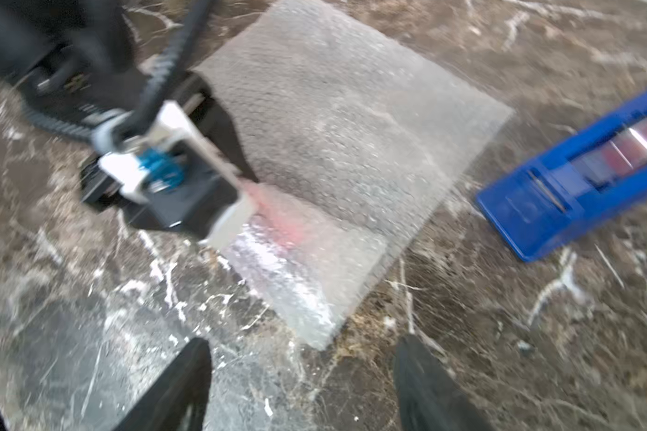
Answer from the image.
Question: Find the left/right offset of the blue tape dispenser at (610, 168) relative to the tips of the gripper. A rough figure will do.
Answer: Just about 21 cm to the right.

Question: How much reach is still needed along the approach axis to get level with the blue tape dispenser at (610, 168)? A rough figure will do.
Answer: That'd be 13 cm.

